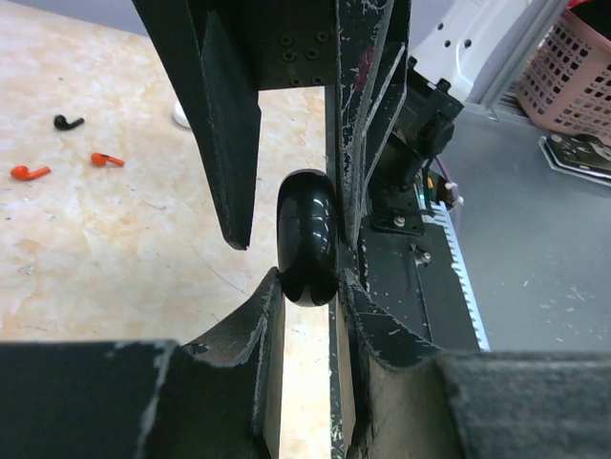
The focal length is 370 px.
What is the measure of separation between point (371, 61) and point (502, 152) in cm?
63.8

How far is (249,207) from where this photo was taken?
14.7 cm

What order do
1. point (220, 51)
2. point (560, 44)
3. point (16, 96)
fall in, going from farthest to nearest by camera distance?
point (560, 44), point (16, 96), point (220, 51)

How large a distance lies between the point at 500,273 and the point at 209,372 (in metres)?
0.480

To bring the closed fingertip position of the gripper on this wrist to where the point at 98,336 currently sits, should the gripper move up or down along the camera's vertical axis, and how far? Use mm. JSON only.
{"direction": "down", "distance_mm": 65}

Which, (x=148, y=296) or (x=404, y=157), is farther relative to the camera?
(x=404, y=157)

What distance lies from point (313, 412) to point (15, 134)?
422 mm

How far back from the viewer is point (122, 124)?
0.454 metres

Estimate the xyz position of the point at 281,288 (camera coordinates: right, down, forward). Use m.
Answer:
(-0.010, 0.020, 0.130)

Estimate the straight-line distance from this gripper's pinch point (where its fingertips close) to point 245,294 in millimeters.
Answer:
216

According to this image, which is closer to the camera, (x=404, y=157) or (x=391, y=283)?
(x=391, y=283)

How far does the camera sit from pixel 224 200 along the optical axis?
130 millimetres

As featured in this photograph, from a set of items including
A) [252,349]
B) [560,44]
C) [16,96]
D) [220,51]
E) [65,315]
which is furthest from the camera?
[560,44]

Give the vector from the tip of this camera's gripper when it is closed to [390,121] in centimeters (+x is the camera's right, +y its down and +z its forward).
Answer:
(3.2, -6.3, 0.4)

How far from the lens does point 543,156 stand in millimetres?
681

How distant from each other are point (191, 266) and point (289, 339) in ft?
0.381

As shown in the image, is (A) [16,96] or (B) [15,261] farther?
(A) [16,96]

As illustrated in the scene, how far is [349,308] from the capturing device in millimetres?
115

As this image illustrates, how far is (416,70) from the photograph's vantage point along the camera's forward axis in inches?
15.56

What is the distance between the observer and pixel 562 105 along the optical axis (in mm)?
701

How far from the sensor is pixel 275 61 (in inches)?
6.19

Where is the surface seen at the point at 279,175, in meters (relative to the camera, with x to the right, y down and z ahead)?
(-0.039, -0.068, 0.469)

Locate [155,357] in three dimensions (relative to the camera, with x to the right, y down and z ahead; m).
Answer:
(-0.014, 0.012, 0.035)

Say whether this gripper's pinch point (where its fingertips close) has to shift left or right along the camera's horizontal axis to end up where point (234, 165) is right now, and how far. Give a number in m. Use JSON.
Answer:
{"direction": "left", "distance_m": 0.028}

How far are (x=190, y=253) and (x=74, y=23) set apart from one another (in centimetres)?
47.2

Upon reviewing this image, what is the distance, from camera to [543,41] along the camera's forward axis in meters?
0.730

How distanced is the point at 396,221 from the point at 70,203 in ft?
1.160
